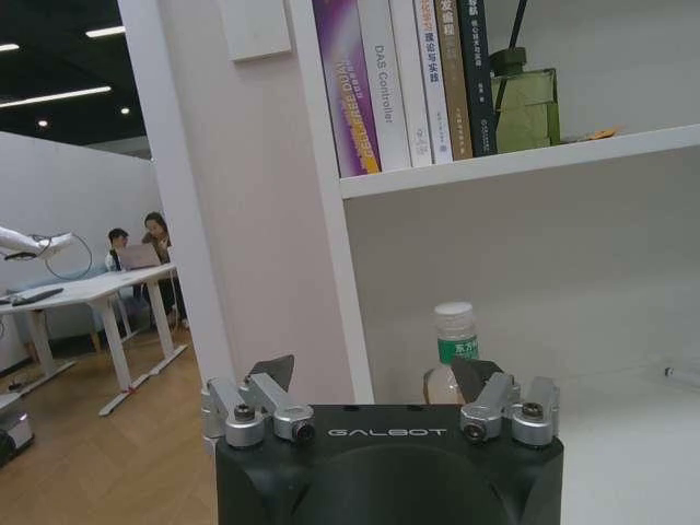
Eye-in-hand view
front-most of pixel column 82, row 324, pixel column 182, row 417:
Pixel column 182, row 417
pixel column 473, row 334 camera depth:
0.43 m
depth at pixel column 94, row 140:
5.85 m
